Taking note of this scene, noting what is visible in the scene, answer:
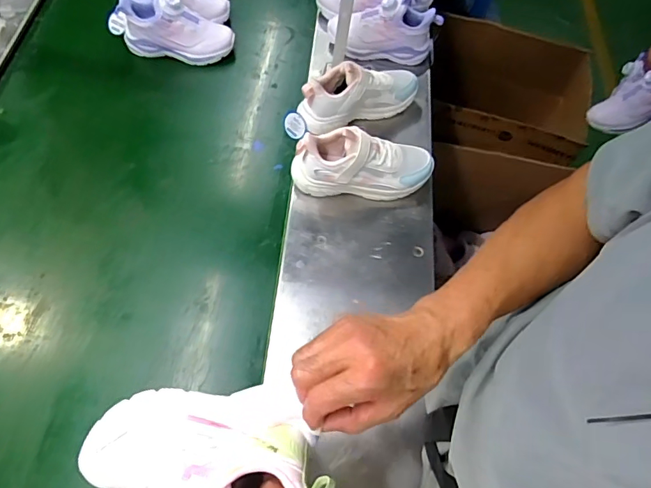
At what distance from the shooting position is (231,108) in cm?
87.6

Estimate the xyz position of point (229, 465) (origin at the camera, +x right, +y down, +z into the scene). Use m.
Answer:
(-0.071, 0.163, 0.338)

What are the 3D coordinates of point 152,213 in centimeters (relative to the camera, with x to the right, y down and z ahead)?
(-29.6, -5.3, 78.3)

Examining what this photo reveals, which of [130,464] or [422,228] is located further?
[422,228]

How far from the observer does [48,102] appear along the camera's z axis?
859 millimetres

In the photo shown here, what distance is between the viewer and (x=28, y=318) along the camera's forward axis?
26.05 inches

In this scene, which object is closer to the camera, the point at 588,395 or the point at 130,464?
the point at 588,395

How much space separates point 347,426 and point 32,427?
0.476 meters

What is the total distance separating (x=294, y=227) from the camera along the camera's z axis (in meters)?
0.738

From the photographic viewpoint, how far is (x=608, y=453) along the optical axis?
0.249 metres

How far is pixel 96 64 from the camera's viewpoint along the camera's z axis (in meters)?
0.916

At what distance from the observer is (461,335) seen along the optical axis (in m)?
0.380

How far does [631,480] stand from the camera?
0.766ft

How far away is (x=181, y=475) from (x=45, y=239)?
22.24 inches

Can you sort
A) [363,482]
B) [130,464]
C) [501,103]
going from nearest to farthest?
[130,464] < [363,482] < [501,103]

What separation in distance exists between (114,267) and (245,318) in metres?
0.231

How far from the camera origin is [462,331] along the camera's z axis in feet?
1.247

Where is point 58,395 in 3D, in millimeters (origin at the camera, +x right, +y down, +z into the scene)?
(-360, 204, 616)

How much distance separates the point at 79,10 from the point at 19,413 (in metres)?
0.827

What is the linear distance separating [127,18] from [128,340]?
0.621m

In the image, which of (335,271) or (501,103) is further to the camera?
(501,103)

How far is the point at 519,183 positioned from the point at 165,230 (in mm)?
951

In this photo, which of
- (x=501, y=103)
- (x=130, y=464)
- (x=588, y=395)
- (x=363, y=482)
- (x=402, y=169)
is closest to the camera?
(x=588, y=395)
